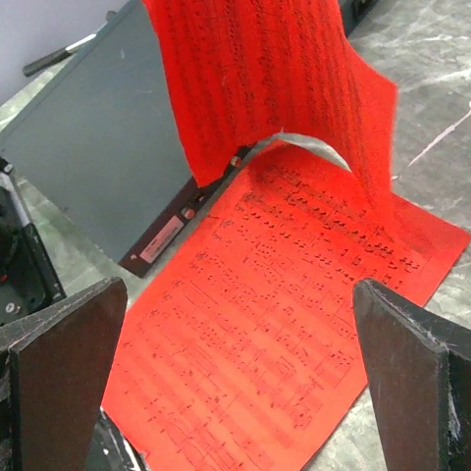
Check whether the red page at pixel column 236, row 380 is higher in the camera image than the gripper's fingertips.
No
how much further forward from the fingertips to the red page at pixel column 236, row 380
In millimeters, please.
About 49mm
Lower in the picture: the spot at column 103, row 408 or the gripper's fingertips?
The spot at column 103, row 408
